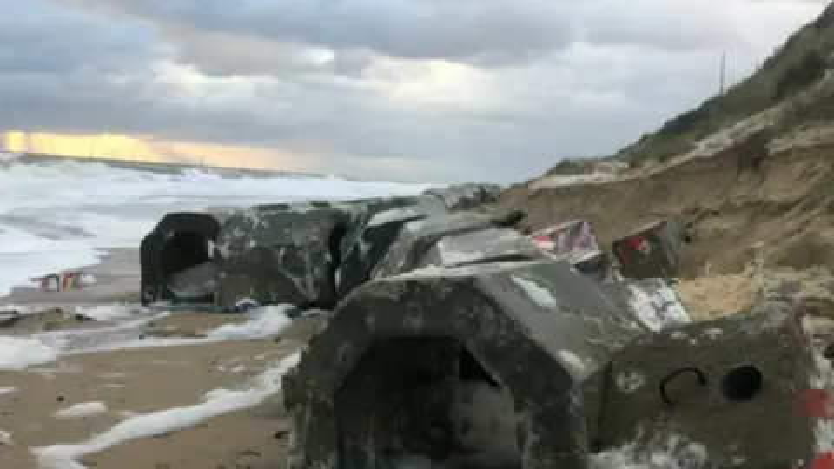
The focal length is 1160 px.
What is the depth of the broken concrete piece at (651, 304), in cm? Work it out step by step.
Edge pixels: (601, 283), (691, 321)
True size ~ 36.8 cm
Size in pixels = sqrt((691 - 601)**2 + (321 - 283)**2) = 98 px
Depth = focal length * true size / size in pixels = 1160 * 36.8 / 98 = 435.6 cm
